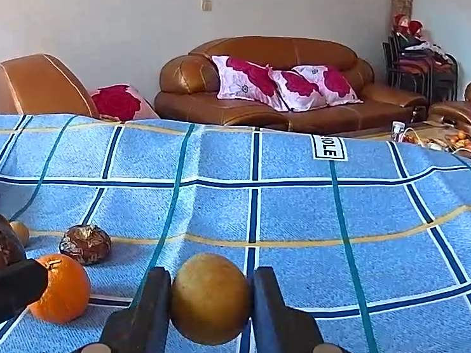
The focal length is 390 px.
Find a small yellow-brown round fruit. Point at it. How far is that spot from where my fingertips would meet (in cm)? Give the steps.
Where the fingertips would meet: at (210, 285), depth ~ 12.9 cm
Small yellow-brown round fruit: at (210, 295), depth ~ 10.7 cm
Ahead = object depth - fingertip depth = 10.7 - 12.9 = -2.2 cm
Right of the fingertips ~ 0.0 cm
Down from the fingertips ~ -0.3 cm
Distance = sqrt(ahead**2 + right**2 + down**2) = sqrt((-2.2)**2 + 0.0**2 + (-0.3)**2) = 2.2 cm
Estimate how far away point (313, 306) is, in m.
0.245
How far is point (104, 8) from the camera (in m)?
2.460
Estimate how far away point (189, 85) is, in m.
2.555
